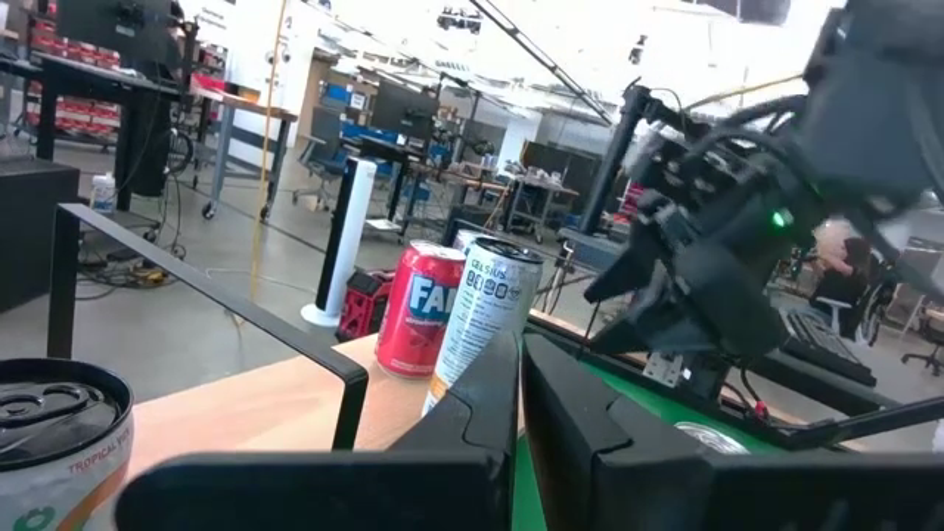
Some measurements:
[request] Should the TCP slide left or right to align with the red Fanta can?
[reply] Left.
[request] Along the gripper's pointing direction, how far is the fingertip plane from the red Fanta can?
[reply] Approximately 29.8 cm.
